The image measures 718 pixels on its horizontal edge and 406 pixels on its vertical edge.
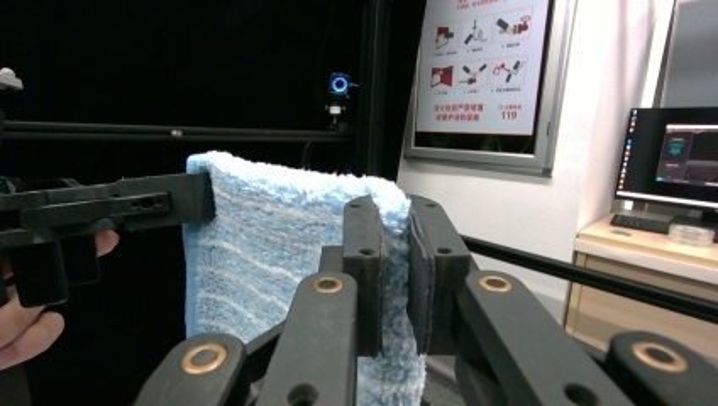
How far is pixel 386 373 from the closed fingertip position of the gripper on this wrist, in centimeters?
4.4

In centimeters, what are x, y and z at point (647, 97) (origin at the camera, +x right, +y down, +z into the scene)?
(123.2, -44.9, 155.4)

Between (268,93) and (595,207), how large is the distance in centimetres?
123.2

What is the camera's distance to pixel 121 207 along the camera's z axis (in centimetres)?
16.2

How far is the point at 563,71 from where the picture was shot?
3.867ft

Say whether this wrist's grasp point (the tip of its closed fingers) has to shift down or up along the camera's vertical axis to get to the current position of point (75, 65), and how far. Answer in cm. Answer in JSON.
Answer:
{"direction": "up", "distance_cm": 33.7}

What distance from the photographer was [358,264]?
0.075 m

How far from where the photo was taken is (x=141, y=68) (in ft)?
3.193

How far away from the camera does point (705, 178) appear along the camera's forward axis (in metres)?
1.283

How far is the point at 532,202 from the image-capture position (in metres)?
1.302

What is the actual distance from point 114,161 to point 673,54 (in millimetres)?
2067

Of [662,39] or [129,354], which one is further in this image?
[662,39]

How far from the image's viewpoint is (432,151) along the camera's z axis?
1.557m

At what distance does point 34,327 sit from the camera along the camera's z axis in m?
0.173

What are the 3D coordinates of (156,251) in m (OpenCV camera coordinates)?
(-0.651, 0.157, 1.182)

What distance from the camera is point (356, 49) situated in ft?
4.822

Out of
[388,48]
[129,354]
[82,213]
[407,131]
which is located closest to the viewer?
[82,213]

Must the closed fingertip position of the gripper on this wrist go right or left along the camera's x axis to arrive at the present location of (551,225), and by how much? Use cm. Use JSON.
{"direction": "right", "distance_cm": 65.7}

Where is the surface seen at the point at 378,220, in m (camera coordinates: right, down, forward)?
(0.005, 0.005, 0.096)

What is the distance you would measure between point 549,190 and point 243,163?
1.299 metres

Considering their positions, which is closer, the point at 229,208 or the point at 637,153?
the point at 229,208

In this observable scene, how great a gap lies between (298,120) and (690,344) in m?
1.417

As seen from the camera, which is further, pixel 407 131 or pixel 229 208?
pixel 407 131

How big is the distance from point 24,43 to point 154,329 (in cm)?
89.8

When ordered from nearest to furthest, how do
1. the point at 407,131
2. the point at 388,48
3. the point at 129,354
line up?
the point at 129,354 → the point at 388,48 → the point at 407,131

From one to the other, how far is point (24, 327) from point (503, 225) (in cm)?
140.3

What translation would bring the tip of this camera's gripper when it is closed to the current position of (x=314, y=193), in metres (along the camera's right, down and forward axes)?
(-0.024, -0.010, 0.015)
